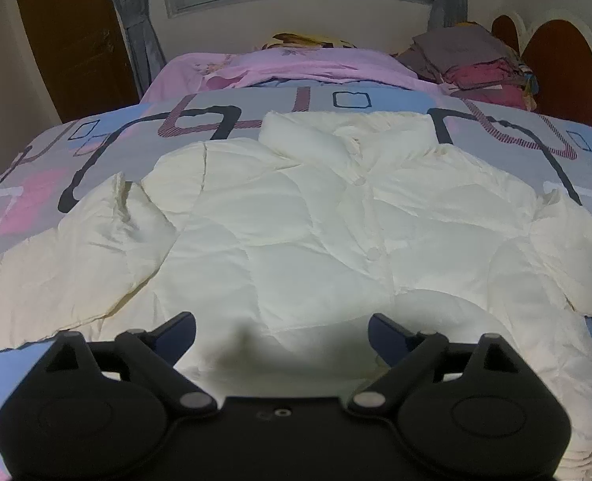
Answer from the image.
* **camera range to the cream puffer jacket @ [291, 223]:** 27.8 centimetres
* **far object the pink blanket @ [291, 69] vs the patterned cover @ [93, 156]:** the pink blanket
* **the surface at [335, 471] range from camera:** 3.9 centimetres
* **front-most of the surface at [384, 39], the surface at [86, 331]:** the surface at [86, 331]
